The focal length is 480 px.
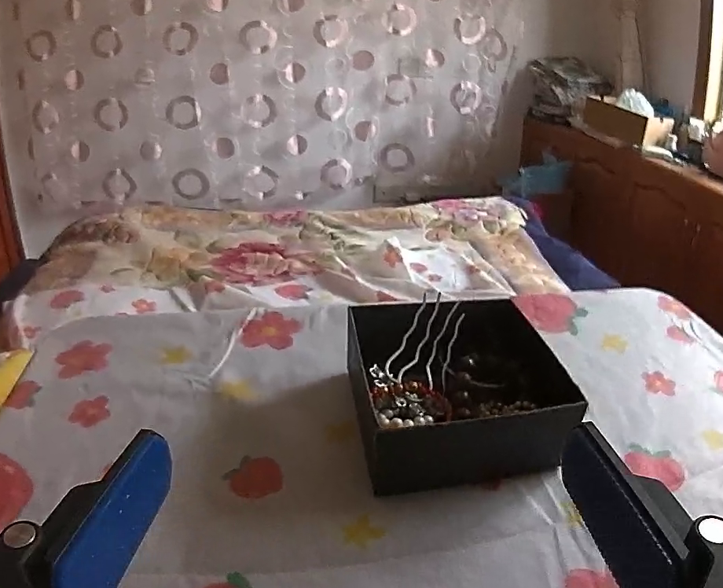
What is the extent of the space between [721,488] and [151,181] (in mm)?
2158

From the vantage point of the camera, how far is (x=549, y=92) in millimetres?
1999

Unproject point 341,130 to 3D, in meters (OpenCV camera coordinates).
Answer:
(-0.089, -0.717, 2.045)

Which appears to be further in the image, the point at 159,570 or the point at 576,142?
the point at 576,142

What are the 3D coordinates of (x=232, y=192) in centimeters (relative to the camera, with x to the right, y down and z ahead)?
(-57.3, -44.7, 206.1)

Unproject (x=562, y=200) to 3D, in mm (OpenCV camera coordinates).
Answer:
(845, -393, 1890)

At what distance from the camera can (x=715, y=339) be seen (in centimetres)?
41.6

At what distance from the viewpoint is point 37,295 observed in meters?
0.877

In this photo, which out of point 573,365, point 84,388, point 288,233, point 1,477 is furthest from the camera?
point 288,233

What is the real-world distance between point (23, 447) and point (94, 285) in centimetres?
76.4

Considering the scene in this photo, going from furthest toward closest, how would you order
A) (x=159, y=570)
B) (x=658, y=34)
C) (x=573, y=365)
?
(x=658, y=34)
(x=573, y=365)
(x=159, y=570)

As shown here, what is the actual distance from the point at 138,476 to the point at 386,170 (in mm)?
2176

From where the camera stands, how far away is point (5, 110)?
1.591 meters

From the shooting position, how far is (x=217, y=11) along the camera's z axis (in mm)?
1669

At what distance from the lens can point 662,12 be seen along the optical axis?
1584mm

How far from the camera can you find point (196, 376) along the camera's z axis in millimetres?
356

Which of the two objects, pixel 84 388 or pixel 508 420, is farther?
pixel 84 388

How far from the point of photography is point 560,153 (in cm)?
194.8

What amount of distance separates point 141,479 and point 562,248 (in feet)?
4.293

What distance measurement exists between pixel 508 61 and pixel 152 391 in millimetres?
2202

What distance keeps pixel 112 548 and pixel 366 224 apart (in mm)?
1327

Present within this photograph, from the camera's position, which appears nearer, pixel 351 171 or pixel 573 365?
pixel 573 365

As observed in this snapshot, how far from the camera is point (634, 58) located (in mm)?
1745
